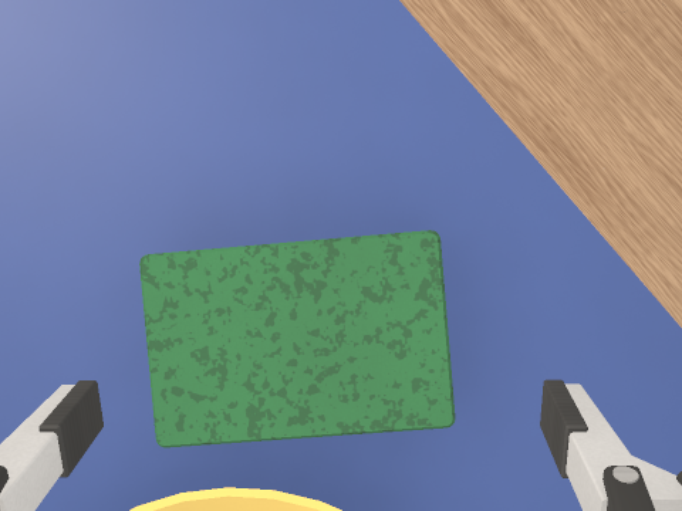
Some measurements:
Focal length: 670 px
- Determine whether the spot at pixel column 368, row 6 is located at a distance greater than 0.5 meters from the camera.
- No.
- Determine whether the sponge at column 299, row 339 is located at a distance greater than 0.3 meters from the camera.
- No.
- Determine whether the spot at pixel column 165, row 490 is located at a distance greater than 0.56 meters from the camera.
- No.
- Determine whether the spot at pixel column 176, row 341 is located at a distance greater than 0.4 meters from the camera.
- No.
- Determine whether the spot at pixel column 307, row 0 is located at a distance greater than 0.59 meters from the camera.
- No.
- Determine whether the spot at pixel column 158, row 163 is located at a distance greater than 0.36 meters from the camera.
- No.
